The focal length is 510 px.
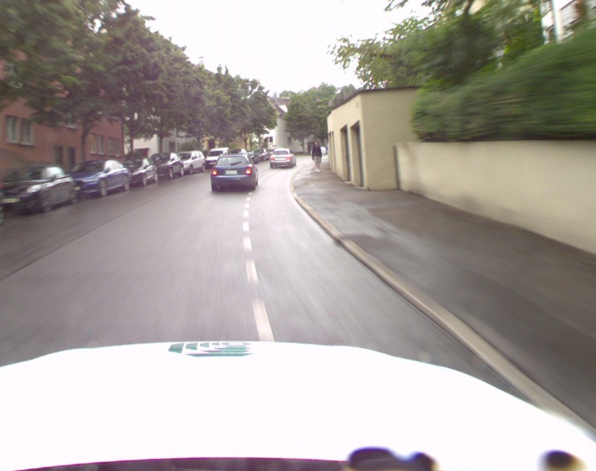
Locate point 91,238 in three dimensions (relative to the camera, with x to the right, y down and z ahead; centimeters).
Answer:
(-375, 10, 876)

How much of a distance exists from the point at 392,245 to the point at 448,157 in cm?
436

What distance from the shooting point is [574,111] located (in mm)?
6201

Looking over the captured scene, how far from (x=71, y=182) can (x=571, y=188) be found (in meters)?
14.2

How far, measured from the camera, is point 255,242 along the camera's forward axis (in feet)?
28.3

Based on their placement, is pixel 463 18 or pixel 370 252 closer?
pixel 370 252

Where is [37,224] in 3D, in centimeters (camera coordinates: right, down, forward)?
(-607, -18, 1101)

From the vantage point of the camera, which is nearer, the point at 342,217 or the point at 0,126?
the point at 342,217

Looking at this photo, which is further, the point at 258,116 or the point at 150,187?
the point at 258,116

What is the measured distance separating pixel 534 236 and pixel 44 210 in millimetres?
12011

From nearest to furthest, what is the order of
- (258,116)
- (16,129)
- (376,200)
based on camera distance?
1. (376,200)
2. (16,129)
3. (258,116)

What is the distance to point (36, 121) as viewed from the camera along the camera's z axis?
2056 cm

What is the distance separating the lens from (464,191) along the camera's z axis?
10724mm

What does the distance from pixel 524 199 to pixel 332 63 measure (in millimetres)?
18018

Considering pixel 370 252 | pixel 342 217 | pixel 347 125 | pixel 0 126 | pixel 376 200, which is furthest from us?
pixel 0 126

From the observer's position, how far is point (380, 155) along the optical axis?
16985 millimetres

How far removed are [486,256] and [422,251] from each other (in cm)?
74

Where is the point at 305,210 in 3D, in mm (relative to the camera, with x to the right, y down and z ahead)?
(103, -659, 12973)

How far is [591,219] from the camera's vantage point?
6830mm

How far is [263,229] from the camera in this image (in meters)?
10.1

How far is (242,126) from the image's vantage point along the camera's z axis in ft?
193

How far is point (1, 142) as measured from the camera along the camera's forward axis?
22028 millimetres

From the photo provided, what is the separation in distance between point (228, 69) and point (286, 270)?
51.1m
